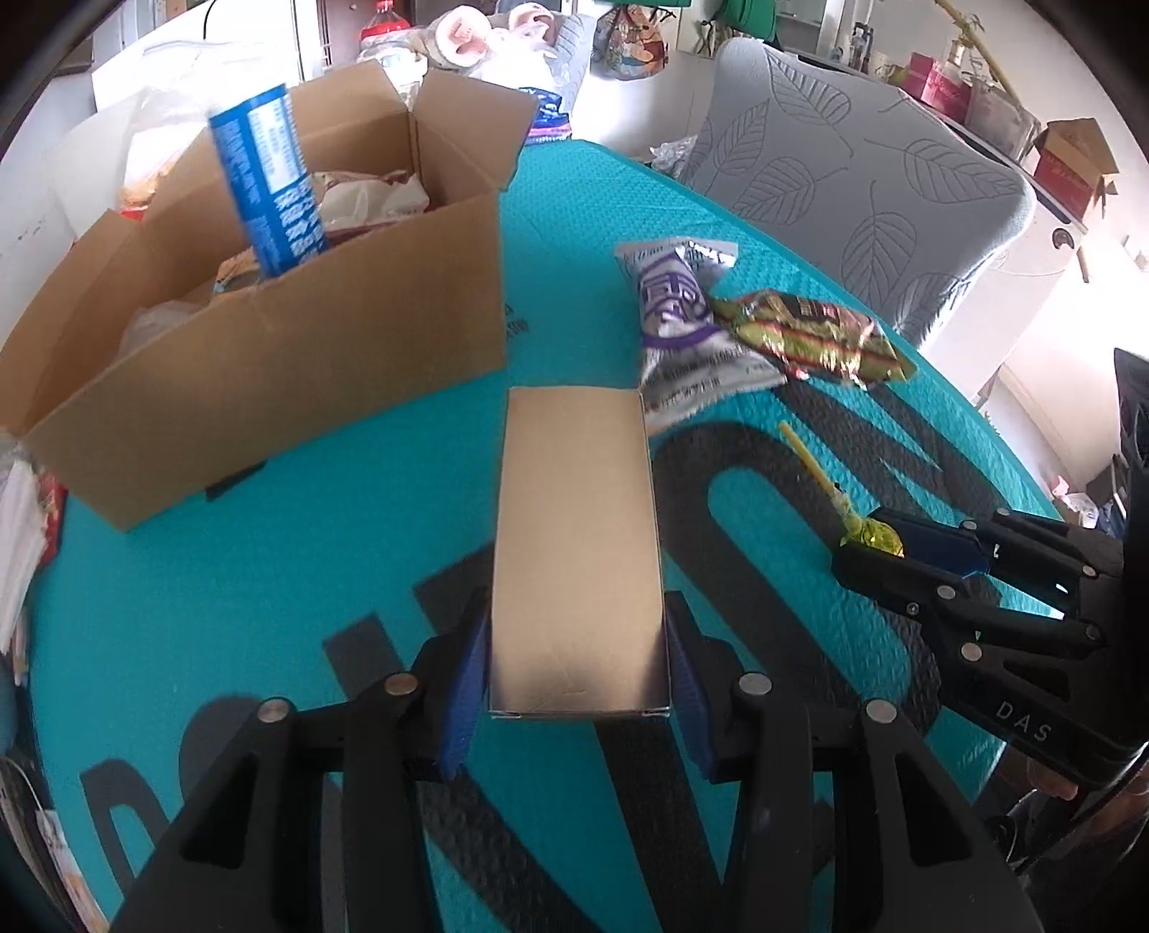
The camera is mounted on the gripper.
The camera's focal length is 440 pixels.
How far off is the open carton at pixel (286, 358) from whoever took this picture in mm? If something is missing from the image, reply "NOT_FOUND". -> roughly 129 millimetres
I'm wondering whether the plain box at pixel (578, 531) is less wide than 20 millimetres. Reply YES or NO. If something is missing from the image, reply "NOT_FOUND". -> NO
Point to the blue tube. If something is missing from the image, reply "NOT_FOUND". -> (268, 193)
